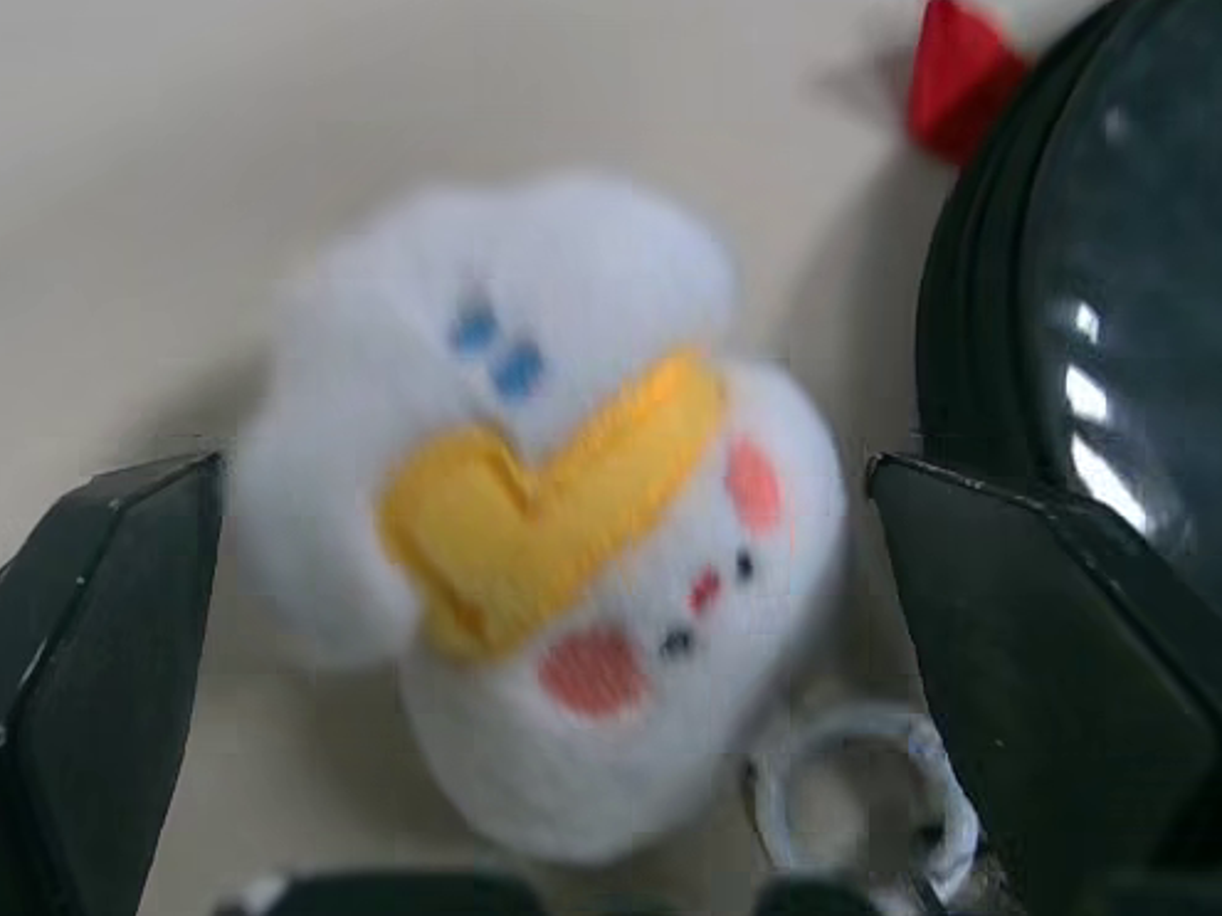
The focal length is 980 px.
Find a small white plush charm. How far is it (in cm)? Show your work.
Location: (536, 522)
Edge pixels: (327, 254), (760, 708)
Span in the image = √((760 − 327)² + (708 − 254)²) = 627 px
Physical span ≈ 6.6 cm
Distance = focal length × physical span / span in the image = 980 × 6.6 / 627 = 10.3 cm
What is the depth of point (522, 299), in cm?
9.9
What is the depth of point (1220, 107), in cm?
13.8
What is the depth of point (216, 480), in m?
0.100
